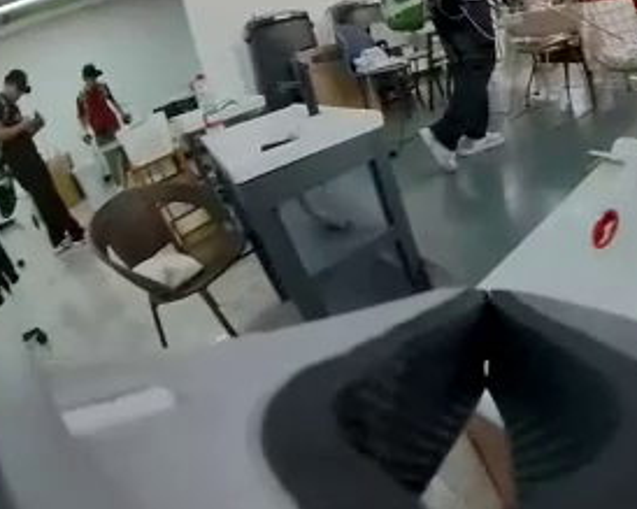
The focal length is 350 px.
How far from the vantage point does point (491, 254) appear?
1.024m

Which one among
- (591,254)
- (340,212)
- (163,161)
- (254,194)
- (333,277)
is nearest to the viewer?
(591,254)

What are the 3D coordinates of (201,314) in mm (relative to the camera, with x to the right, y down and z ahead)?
(-575, 304, 1938)

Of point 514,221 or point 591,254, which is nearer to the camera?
point 591,254

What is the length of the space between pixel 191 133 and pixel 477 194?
1.560 meters

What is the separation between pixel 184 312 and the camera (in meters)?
2.014

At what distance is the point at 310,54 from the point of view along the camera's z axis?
2668 millimetres

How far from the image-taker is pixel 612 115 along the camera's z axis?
4.388ft

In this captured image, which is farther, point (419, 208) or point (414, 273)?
point (419, 208)

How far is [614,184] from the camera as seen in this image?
297mm

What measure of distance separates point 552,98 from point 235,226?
210.1 centimetres

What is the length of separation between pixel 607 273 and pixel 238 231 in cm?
144.2

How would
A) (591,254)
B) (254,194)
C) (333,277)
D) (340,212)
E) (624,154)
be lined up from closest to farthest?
1. (591,254)
2. (624,154)
3. (254,194)
4. (333,277)
5. (340,212)

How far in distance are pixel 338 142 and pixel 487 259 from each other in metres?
0.568

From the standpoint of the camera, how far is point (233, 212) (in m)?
1.571

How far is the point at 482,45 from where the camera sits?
1254mm

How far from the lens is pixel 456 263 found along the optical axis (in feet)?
3.502

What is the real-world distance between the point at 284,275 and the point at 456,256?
1.697ft

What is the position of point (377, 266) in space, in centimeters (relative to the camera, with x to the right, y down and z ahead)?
(22.1, 4.8, 141.5)

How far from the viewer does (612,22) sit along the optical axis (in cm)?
108.7

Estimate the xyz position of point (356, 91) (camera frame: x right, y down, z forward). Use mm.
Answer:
(240, -1291, 2716)

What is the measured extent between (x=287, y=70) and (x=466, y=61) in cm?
189.0
